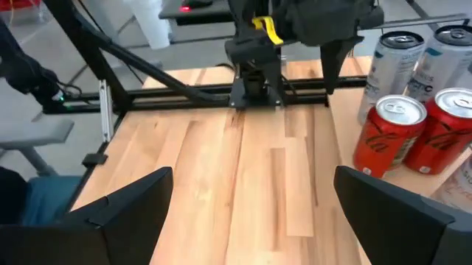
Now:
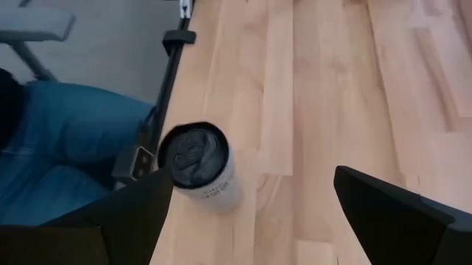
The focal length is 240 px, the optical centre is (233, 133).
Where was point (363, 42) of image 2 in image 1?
[229, 162]
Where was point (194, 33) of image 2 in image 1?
[106, 156]
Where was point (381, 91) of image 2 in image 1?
[229, 209]
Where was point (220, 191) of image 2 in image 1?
out of view
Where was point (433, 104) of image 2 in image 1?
[268, 221]
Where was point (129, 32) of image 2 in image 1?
hidden
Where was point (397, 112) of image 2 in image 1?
[237, 230]
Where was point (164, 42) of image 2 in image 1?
[83, 163]
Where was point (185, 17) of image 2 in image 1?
[106, 141]
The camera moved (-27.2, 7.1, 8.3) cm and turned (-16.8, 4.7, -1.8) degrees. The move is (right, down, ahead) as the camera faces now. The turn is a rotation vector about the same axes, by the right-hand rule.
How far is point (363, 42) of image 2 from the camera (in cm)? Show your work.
Same point in image 1: (229, 162)
Lens distortion: small
With the camera's turn undone = (229, 162) rotated by (16.8, -4.7, 1.8) degrees = (209, 91)
Parallax in x = 209 - 363 = -154 px
Pixels from centre = 209 - 233 = -24 px
Depth = (focal length × move right - pixels from centre × move ahead) / parallax = (240 × (-27.2) - (-24) × 8.3) / (-154) = (-6528 - (-199.2)) / (-154) = -6328.8 / (-154) = 41.1 cm
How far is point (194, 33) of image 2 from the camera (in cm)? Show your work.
Same point in image 1: (106, 156)
Lens distortion: small
With the camera's turn undone = (106, 156) rotated by (16.8, -4.7, 1.8) degrees = (77, 80)
Parallax in x = 77 - 194 = -117 px
Pixels from centre = 77 - 233 = -156 px
Depth = (focal length × move right - pixels from centre × move ahead) / parallax = (240 × (-27.2) - (-156) × 8.3) / (-117) = (-6528 - (-1294.8)) / (-117) = -5233.2 / (-117) = 44.7 cm
